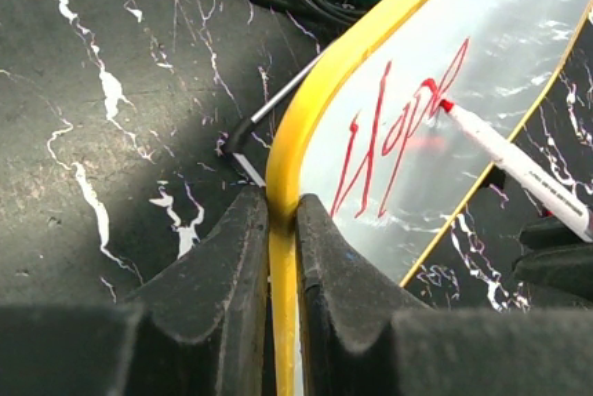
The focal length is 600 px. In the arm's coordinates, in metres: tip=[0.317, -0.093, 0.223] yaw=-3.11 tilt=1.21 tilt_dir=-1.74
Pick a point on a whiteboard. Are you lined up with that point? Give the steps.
Whiteboard: pixel (432, 61)
Where the gripper would land if lowered vertically: (105, 252)
Offset right in the picture ≈ 0.044 m
Offset up in the picture ≈ 0.043 m
Picture right, in the arm's axes = (cos(yaw), sin(yaw)) = (cos(-3.11), sin(-3.11)) = (-1.000, -0.032)
Picture up, in the arm's axes = (-sin(yaw), cos(yaw)) = (0.032, -1.000)
Move = offset right × picture right + offset up × picture up = 0.044 × (-1.000, -0.032) + 0.043 × (0.032, -1.000) = (-0.043, -0.044) m
Goal = tip + move = (0.317, -0.093) + (-0.043, -0.044) = (0.274, -0.137) m
Length of the move = √((-0.043)² + (-0.044)²) = 0.062 m
Lined up (within 0.02 m)? 0.062 ≥ 0.02, so no
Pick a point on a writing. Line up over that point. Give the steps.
Writing: pixel (419, 108)
Where the gripper would land if lowered vertically: (105, 252)
Offset right in the picture ≈ 0.054 m
Offset up in the picture ≈ 0.034 m
Picture right, in the arm's axes = (cos(yaw), sin(yaw)) = (cos(-3.11), sin(-3.11)) = (-1.000, -0.032)
Picture up, in the arm's axes = (-sin(yaw), cos(yaw)) = (0.032, -1.000)
Move = offset right × picture right + offset up × picture up = 0.054 × (-1.000, -0.032) + 0.034 × (0.032, -1.000) = (-0.053, -0.036) m
Goal = tip + move = (0.317, -0.093) + (-0.053, -0.036) = (0.264, -0.129) m
Length of the move = √((-0.053)² + (-0.036)²) = 0.064 m
Lined up before the move (within 0.02 m)? 0.064 ≥ 0.02, so no
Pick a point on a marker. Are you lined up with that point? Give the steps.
Marker: pixel (517, 164)
Where the gripper would land if lowered vertically: (105, 252)
Offset right in the picture ≈ 0.106 m
Offset up in the picture ≈ 0.024 m
Picture right, in the arm's axes = (cos(yaw), sin(yaw)) = (cos(-3.11), sin(-3.11)) = (-1.000, -0.032)
Picture up, in the arm's axes = (-sin(yaw), cos(yaw)) = (0.032, -1.000)
Move = offset right × picture right + offset up × picture up = 0.106 × (-1.000, -0.032) + 0.024 × (0.032, -1.000) = (-0.105, -0.027) m
Goal = tip + move = (0.317, -0.093) + (-0.105, -0.027) = (0.212, -0.120) m
Length of the move = √((-0.105)² + (-0.027)²) = 0.108 m
Lined up (within 0.02 m)? 0.108 ≥ 0.02, so no
